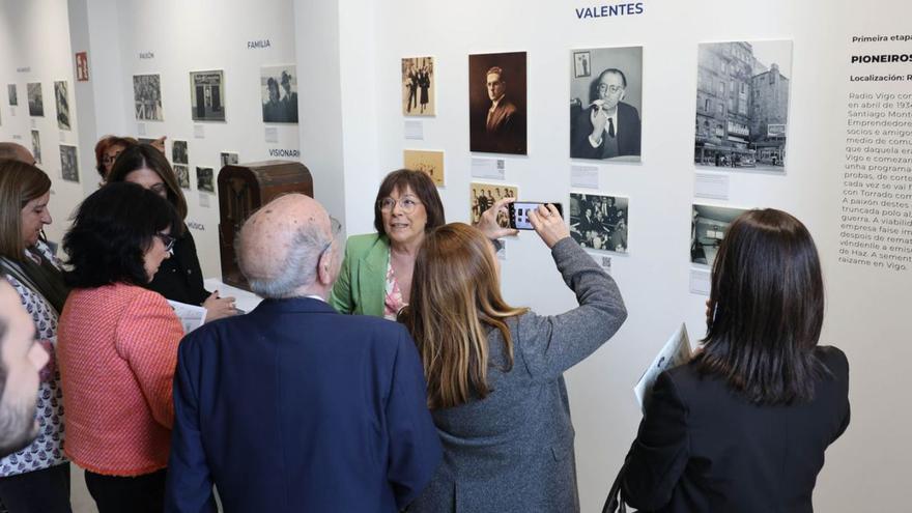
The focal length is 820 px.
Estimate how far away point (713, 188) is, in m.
3.459
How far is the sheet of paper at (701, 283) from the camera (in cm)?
355.1
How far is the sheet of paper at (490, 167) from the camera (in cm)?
444.9
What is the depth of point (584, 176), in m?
3.979
